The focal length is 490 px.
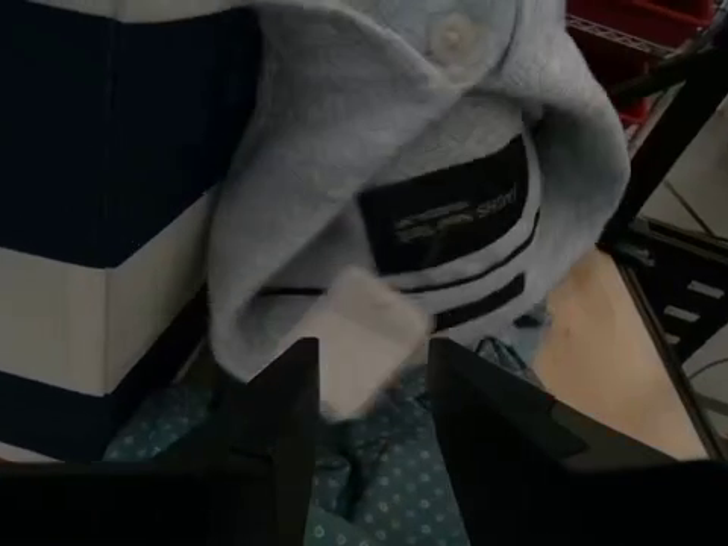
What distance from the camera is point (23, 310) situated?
0.14m

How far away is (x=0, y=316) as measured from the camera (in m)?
0.14

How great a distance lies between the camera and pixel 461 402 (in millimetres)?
87

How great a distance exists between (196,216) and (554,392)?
317 millimetres

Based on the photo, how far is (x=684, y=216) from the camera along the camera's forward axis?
10.838 ft

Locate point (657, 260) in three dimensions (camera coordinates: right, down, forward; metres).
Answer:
(0.389, -0.017, 0.675)

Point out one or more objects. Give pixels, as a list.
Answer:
- white band (9, 298)

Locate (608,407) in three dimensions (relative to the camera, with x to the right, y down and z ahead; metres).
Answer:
(0.190, 0.104, 0.391)

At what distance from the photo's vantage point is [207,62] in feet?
0.41

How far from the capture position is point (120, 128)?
101 millimetres

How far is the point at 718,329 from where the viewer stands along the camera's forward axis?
0.69 m

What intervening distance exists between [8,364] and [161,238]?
2.88 inches

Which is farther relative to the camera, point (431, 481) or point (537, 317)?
point (537, 317)

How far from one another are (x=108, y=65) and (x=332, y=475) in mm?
210

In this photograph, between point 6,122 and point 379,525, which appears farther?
point 379,525

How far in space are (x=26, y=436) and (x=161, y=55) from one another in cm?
17.8

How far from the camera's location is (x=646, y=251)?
2.194ft

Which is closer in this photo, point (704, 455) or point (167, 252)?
point (167, 252)
